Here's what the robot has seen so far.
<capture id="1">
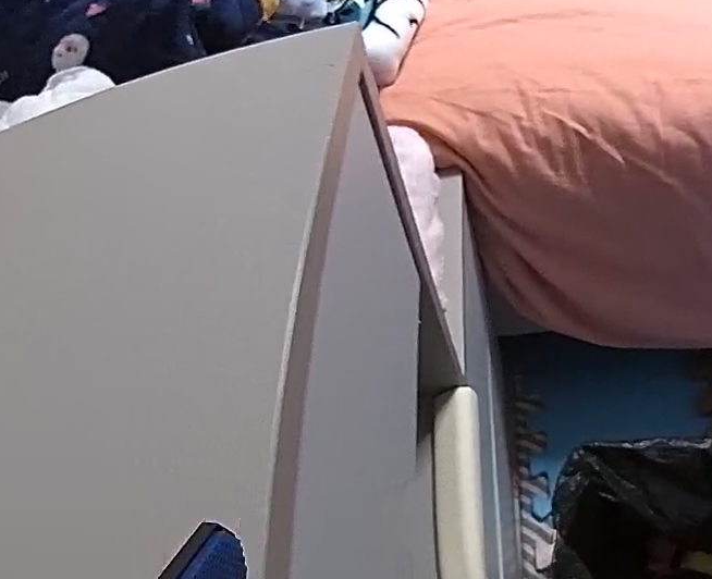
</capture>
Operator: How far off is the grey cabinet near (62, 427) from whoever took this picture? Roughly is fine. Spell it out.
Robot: twenty centimetres
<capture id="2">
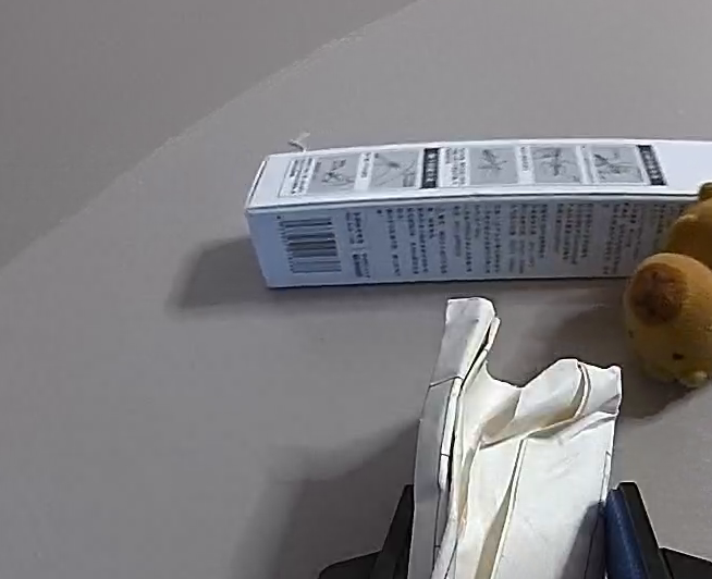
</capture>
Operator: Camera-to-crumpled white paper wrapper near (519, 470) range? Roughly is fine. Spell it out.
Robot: ten centimetres
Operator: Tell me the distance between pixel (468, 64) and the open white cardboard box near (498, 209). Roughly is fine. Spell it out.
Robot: twelve centimetres
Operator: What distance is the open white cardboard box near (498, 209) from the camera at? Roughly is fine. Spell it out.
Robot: sixteen centimetres
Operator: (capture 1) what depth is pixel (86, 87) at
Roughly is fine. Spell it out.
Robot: forty-nine centimetres
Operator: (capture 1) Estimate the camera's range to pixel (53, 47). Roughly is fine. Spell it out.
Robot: fifty-two centimetres
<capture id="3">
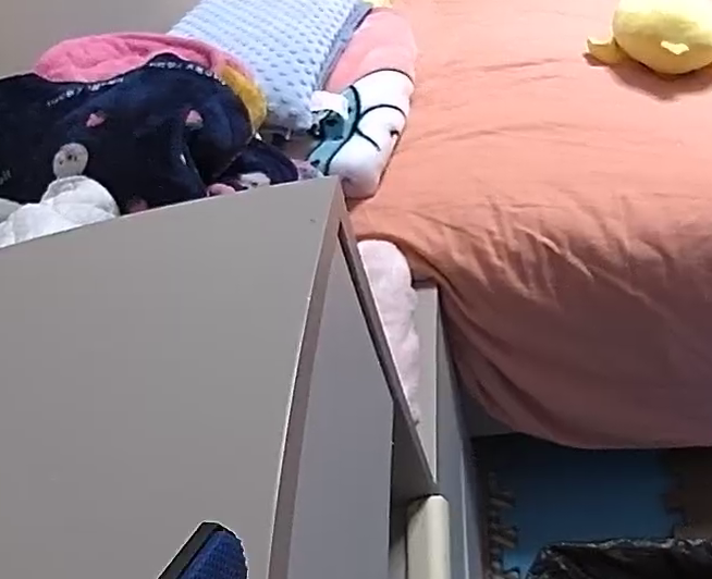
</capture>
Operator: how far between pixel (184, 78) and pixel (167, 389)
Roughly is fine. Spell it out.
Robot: thirty-nine centimetres
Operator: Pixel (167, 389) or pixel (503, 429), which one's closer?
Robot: pixel (167, 389)
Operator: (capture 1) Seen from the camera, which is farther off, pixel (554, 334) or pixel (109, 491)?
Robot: pixel (554, 334)
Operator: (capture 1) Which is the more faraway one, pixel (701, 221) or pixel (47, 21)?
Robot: pixel (701, 221)
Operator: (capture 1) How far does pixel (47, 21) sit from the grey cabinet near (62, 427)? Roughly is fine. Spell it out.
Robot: forty-seven centimetres
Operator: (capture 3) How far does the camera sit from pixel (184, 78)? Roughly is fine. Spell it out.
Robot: fifty-eight centimetres
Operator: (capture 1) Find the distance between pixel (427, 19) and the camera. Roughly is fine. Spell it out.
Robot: eighty-three centimetres
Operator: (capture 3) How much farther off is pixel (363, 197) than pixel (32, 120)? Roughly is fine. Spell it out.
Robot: twenty-one centimetres
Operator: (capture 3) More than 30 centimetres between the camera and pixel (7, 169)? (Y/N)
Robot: Y
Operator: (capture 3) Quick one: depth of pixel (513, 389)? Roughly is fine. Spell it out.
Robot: eighty-two centimetres
